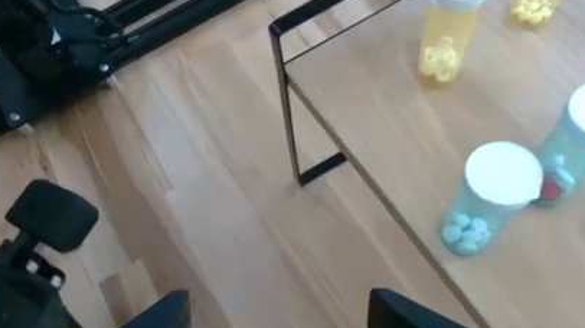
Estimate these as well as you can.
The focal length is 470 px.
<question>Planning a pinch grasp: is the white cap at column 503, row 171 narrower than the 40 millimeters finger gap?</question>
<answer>yes</answer>
